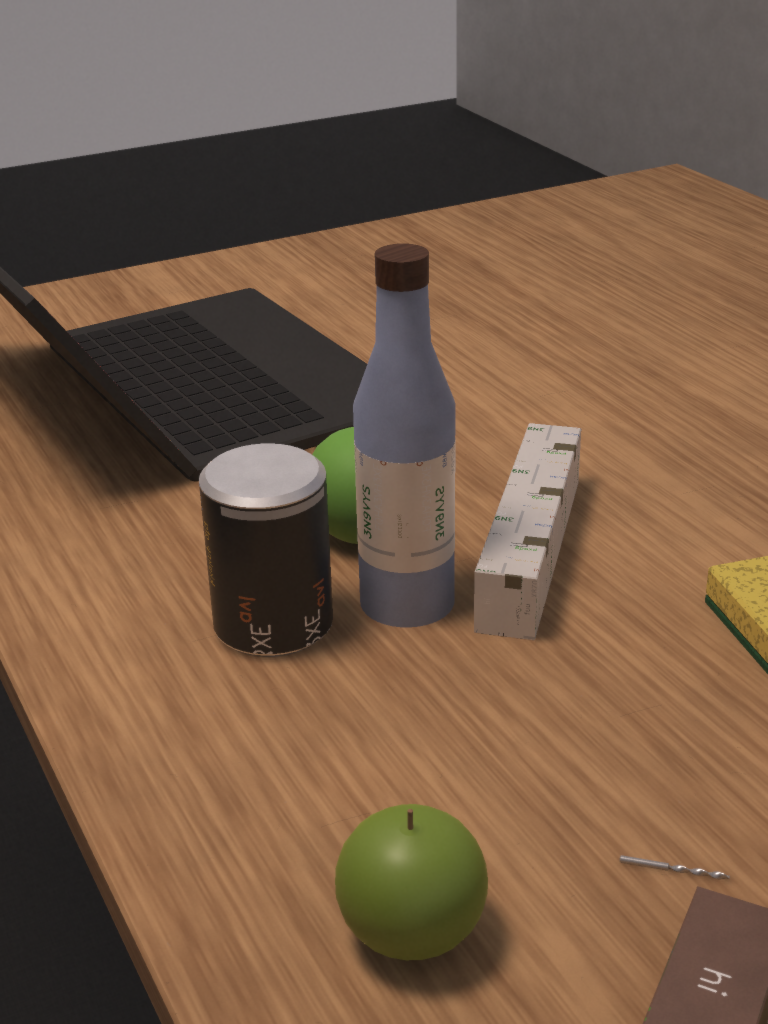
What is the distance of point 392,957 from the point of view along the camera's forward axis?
628mm

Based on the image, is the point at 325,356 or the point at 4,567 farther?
the point at 325,356

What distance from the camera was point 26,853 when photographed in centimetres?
199.3

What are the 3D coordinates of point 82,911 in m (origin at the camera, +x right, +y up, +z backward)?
(-0.405, -0.536, -1.896)

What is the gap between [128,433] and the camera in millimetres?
1107

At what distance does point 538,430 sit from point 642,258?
48.8cm

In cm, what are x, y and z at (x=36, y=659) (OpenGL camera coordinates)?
(-20.9, -8.9, -85.0)

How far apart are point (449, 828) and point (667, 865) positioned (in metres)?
0.126

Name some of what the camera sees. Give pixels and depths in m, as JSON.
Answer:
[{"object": "laptop", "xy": [209, 373], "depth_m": 1.170}, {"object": "can", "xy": [267, 548], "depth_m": 0.804}]

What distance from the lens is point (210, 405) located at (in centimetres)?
111.8

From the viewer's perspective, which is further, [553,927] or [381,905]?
[553,927]

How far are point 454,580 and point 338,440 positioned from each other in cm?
12.4

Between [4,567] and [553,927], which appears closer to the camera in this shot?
[553,927]

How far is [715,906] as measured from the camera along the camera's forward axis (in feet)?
2.025

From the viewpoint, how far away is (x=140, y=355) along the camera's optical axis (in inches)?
47.43

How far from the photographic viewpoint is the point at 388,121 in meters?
5.302

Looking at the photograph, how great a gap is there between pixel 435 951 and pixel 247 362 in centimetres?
66.4

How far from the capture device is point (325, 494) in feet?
2.696
